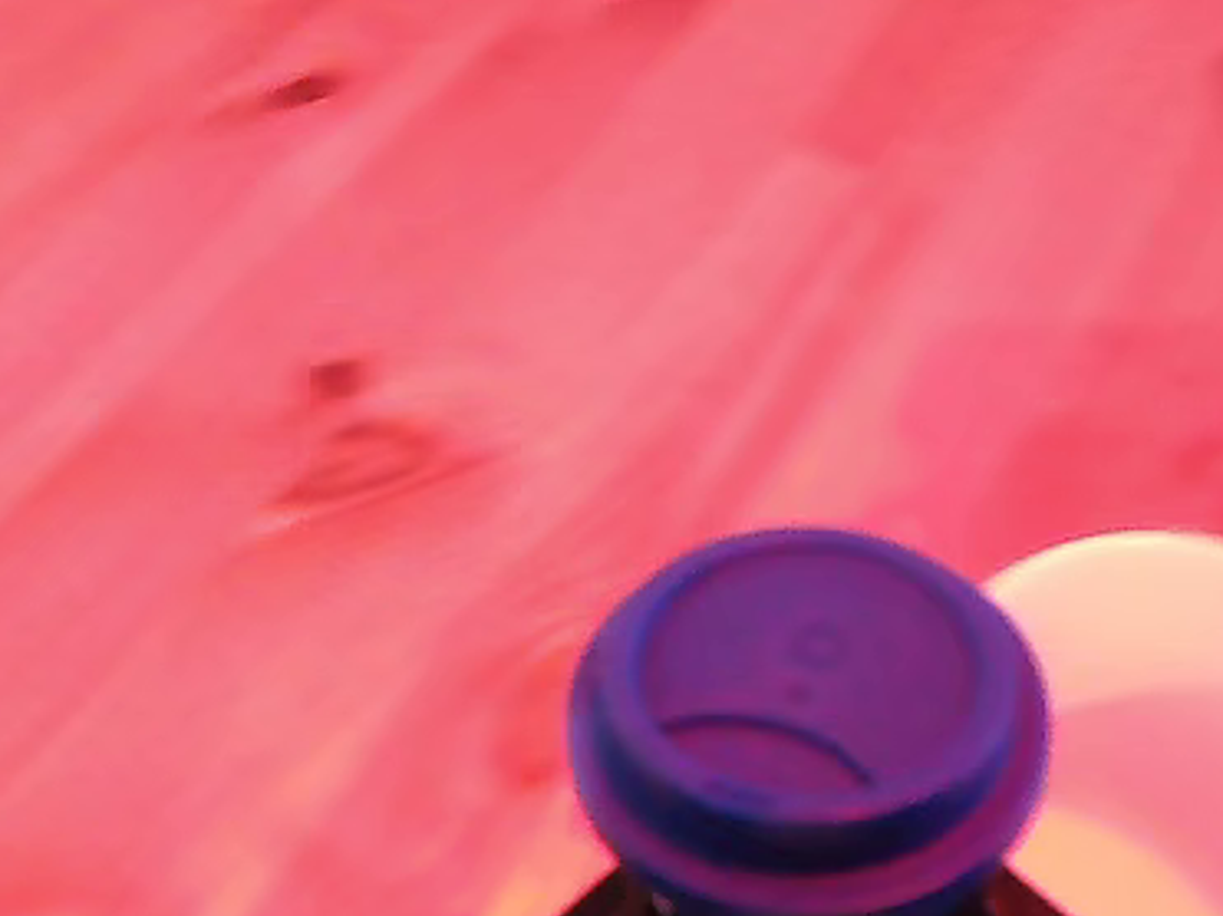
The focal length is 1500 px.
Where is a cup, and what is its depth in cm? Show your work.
Location: (809, 719)
Edge pixels: (582, 664), (978, 888)
Apparent size = sqrt((978 - 582)**2 + (888 - 664)**2) = 455 px
Real size ~ 3.0 cm
Depth = focal length * real size / apparent size = 1500 * 3.0 / 455 = 9.9 cm
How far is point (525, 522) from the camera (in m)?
0.326
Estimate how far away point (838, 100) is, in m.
0.417
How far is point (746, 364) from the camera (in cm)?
35.7
